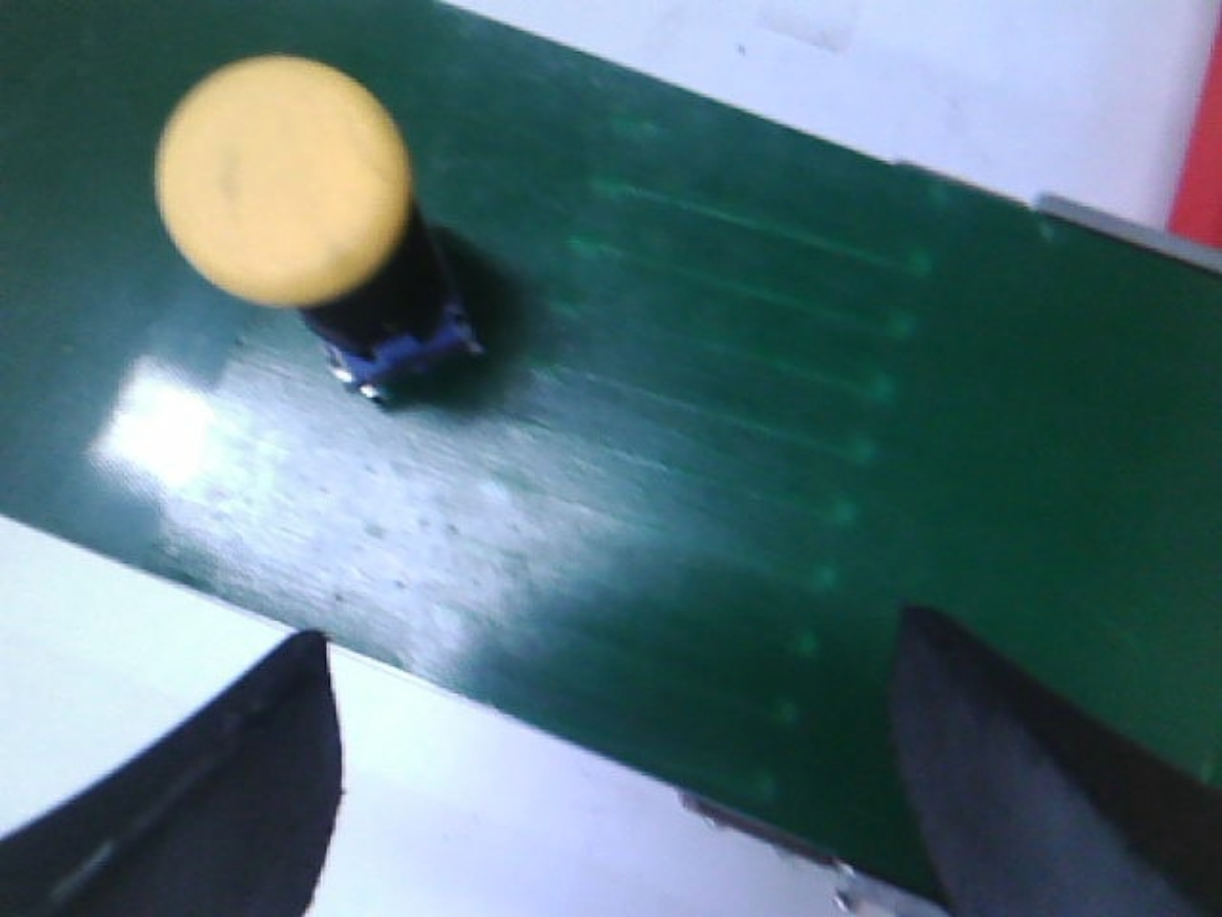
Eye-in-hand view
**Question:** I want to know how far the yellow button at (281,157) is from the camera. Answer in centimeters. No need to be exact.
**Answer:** 13 centimeters

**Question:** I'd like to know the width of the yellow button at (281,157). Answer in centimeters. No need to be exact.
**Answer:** 4 centimeters

